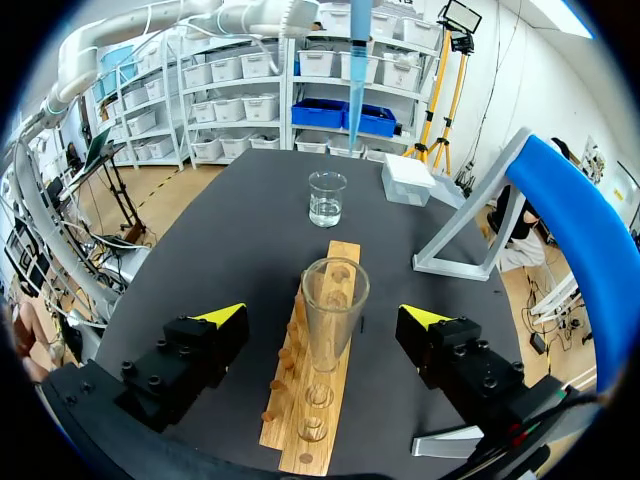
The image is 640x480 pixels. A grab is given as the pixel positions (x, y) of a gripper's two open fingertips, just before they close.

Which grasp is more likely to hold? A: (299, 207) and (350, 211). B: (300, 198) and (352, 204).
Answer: B

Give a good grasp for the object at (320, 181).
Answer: [[303, 194], [349, 198]]

